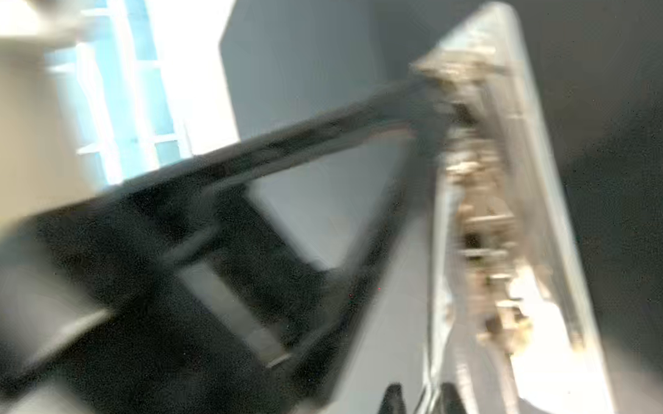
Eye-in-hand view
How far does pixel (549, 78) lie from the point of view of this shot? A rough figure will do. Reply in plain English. Looking through the camera, pixel (549, 78) is about 3 inches away.
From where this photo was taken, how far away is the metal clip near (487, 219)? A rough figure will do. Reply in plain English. Seen from the camera, the metal clip near (487, 219) lies at a depth of 4 inches.
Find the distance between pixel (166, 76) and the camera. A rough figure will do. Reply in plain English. In this image, the depth of pixel (166, 76) is roughly 23 inches.
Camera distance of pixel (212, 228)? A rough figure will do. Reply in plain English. From the viewpoint of this photo, pixel (212, 228) is 4 inches away.
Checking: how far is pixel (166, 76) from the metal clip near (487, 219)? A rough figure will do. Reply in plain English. distance from pixel (166, 76) to the metal clip near (487, 219) is roughly 22 inches
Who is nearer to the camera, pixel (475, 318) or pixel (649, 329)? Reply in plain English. Checking pixel (475, 318) against pixel (649, 329), the one with less depth is pixel (649, 329).
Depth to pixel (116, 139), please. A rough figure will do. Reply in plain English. The camera sees pixel (116, 139) at a depth of 22 inches.
